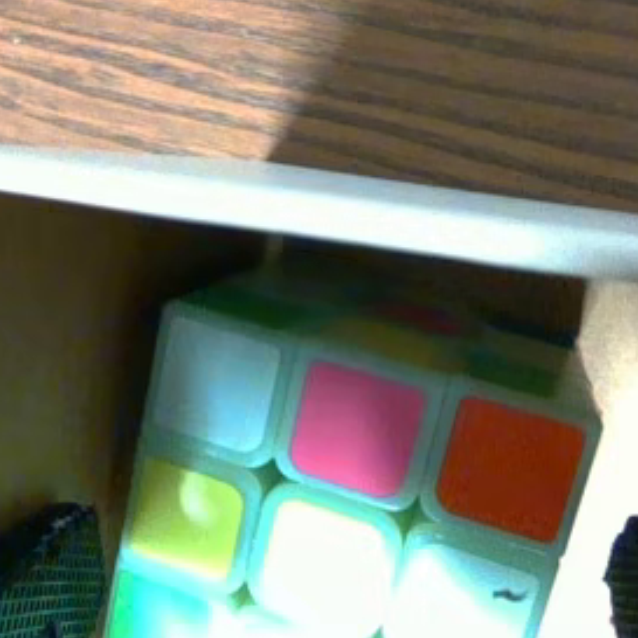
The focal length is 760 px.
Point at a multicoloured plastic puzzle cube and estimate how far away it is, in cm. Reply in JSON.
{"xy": [370, 435], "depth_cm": 9.0}
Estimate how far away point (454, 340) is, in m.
0.106
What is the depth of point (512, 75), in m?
0.138
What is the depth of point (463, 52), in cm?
13.9
